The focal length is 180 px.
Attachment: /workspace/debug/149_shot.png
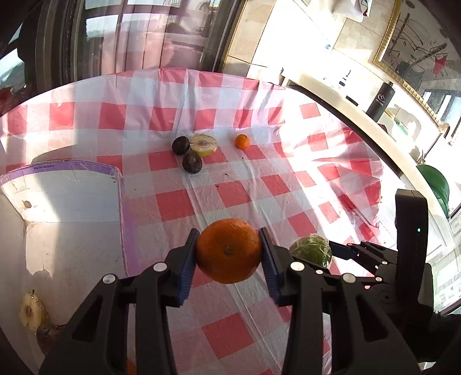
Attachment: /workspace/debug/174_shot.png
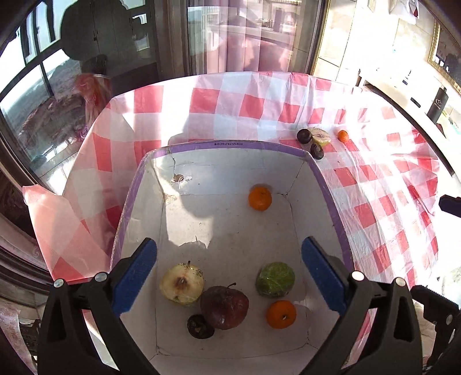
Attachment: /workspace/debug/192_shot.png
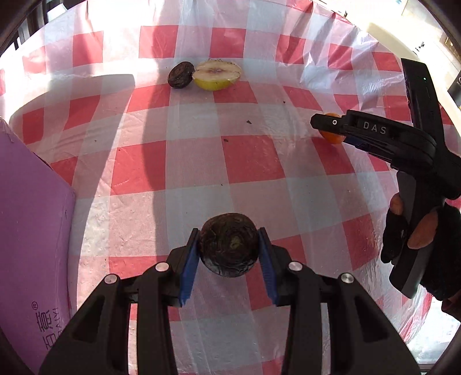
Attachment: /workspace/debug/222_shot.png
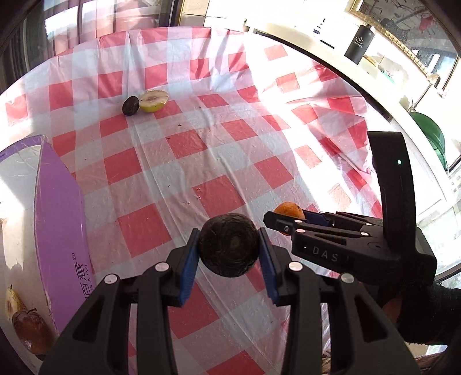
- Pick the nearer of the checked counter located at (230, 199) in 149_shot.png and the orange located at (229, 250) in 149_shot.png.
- The orange
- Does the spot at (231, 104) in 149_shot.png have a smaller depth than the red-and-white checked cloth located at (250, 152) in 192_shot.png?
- No
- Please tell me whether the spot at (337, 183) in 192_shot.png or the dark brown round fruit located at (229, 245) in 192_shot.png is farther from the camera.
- The spot at (337, 183) in 192_shot.png
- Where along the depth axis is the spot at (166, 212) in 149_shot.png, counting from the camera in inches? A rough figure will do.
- 11 inches
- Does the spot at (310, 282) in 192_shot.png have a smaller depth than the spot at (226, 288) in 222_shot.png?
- Yes
